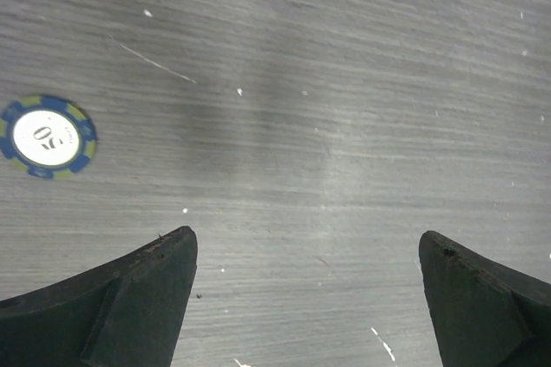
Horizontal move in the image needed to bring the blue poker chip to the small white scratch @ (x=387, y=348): right.
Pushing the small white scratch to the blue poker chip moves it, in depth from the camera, closer
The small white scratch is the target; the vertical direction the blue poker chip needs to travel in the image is down.
